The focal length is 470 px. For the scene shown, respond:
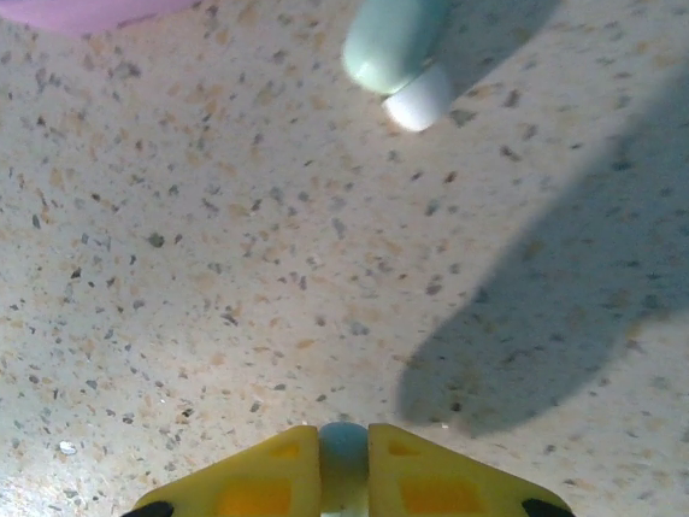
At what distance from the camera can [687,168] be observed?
0.089 meters

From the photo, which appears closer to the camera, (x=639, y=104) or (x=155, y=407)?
(x=639, y=104)

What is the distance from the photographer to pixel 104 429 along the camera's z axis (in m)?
0.117

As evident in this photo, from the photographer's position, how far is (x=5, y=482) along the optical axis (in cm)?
12.4

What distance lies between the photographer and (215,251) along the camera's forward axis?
0.105 metres

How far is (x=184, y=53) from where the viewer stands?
99 millimetres

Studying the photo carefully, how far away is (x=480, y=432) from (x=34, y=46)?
0.425 feet

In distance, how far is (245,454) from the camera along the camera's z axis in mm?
76

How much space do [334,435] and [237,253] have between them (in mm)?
44

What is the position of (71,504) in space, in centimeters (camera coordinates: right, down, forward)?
(-7.3, 6.6, 12.2)

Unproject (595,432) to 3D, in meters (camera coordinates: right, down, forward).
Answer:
(0.053, 0.037, 0.099)

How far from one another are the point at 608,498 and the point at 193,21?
134mm

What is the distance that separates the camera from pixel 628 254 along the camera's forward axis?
0.093 metres

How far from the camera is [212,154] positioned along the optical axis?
0.101 meters

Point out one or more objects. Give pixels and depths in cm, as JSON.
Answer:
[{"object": "tiny pale-blue earbud", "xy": [343, 457], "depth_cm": 8.8}]

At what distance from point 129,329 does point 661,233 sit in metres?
0.116
